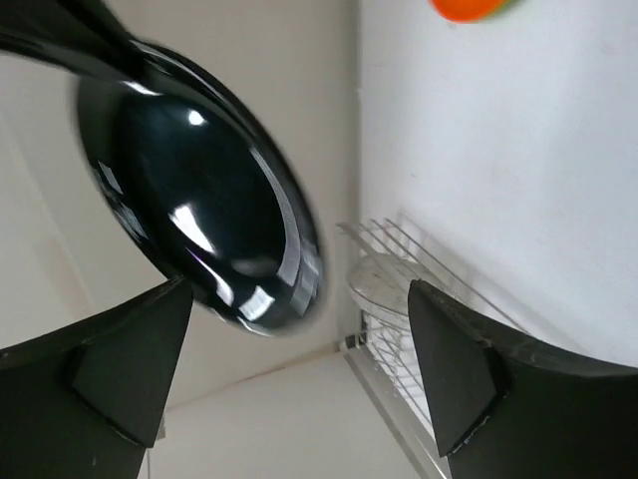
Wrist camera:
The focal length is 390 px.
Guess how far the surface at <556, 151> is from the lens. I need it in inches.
14.1 inches
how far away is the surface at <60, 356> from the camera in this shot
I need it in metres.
0.075 metres
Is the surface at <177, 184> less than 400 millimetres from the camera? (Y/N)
Y
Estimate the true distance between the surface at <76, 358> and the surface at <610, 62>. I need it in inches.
15.3 inches
